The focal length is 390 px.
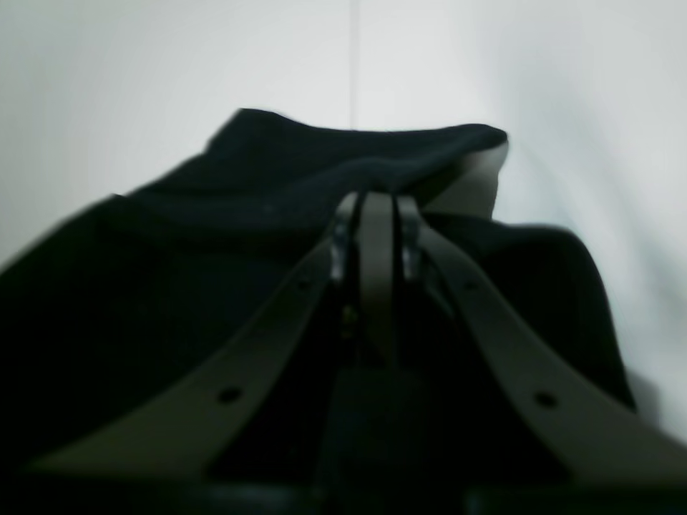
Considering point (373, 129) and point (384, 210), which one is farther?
point (373, 129)

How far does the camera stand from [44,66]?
14.65 inches

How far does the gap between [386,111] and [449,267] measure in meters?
0.15

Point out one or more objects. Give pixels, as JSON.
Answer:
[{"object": "T-shirt", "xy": [142, 287]}]

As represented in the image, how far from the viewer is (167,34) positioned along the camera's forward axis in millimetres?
303

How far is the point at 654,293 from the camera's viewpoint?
14.8 centimetres

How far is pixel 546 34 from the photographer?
0.18 metres

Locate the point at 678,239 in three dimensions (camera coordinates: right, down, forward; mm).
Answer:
(137, -8, 147)

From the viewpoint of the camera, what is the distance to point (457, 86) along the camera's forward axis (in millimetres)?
197

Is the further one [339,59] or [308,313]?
[339,59]

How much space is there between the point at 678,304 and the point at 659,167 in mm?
58

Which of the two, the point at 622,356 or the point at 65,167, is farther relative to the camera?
the point at 65,167

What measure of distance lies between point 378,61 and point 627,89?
126 millimetres

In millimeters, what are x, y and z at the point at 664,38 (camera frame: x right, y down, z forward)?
(142, -97, 157)

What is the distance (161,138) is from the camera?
293 millimetres

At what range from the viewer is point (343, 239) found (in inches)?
3.93

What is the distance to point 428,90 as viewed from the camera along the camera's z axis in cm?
20.4

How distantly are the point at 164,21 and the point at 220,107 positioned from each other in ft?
0.32
